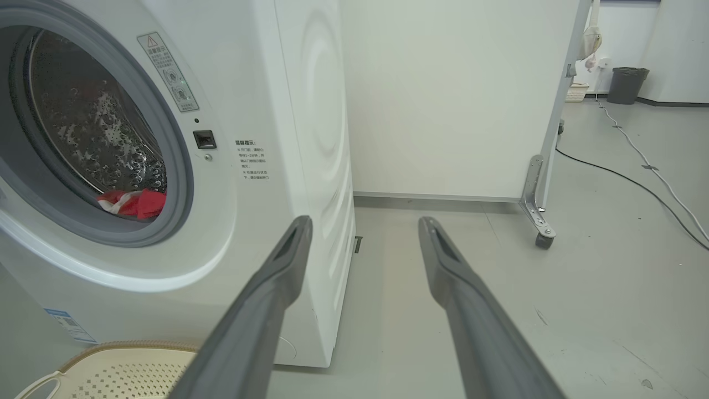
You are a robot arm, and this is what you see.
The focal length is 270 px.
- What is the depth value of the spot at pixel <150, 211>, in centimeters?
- Depth: 42.8 centimeters.
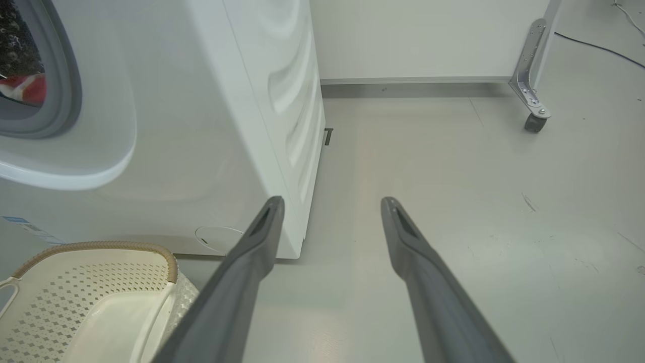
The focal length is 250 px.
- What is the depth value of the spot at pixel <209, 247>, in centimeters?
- Depth: 41.8 centimeters.
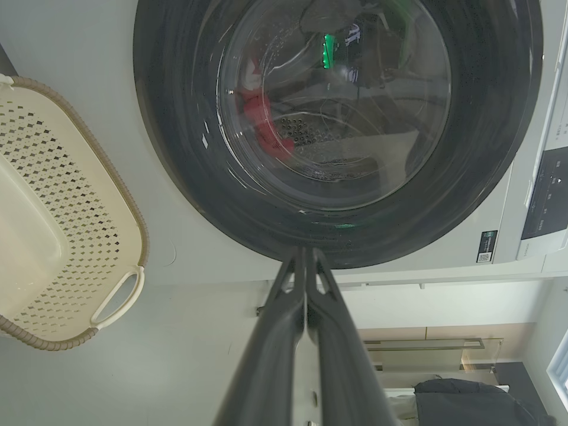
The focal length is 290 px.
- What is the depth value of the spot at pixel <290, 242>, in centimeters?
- Depth: 43.9 centimeters.
